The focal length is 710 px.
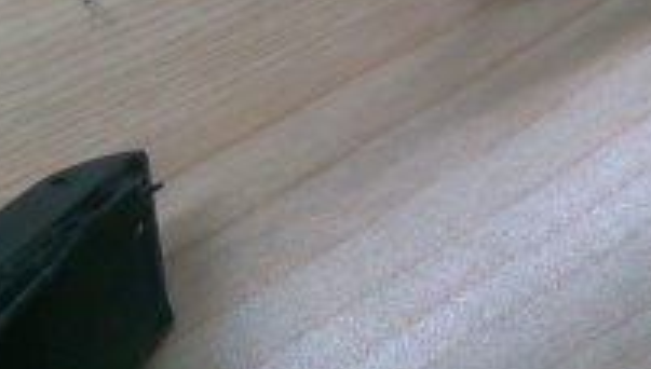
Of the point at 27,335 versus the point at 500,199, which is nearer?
the point at 27,335

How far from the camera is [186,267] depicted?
0.341 feet

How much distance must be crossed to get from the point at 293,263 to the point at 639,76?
6.1 centimetres

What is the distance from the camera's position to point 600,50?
109 millimetres

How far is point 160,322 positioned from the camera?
0.10 meters

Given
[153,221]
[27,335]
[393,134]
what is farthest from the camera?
[393,134]

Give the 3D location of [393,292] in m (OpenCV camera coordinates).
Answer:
(0.010, 0.015, 0.098)

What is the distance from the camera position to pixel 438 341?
9.5cm

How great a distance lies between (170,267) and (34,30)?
51 mm

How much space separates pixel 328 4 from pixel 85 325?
2.65 inches

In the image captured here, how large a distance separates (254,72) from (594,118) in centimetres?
5.4

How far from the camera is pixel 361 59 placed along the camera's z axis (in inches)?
4.48

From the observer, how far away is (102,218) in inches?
2.97

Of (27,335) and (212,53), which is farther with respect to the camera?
(212,53)

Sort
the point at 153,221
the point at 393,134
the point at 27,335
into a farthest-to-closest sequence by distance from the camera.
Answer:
the point at 393,134, the point at 153,221, the point at 27,335

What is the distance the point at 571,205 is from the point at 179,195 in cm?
5.8

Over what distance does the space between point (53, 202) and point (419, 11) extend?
0.07 metres

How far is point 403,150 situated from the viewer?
10.6 cm

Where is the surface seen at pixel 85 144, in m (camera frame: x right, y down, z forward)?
(-0.036, -0.006, 0.114)

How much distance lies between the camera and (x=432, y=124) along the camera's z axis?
0.11 meters

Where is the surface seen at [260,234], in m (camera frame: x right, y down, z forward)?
(-0.009, 0.007, 0.104)

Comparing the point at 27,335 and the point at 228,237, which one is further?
the point at 228,237

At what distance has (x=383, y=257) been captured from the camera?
0.330 feet
